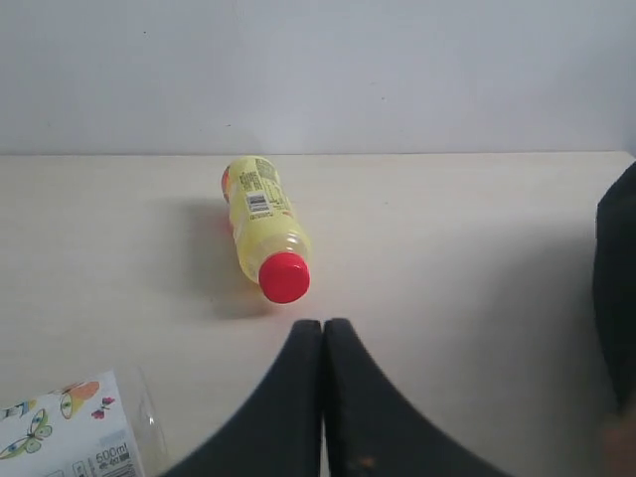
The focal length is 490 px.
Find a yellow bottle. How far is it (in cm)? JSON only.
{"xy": [258, 214], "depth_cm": 42.2}
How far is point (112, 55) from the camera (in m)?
0.60
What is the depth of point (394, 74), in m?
0.62
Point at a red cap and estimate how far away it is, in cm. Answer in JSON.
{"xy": [285, 277], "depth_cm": 37.4}
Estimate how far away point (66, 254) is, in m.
0.48
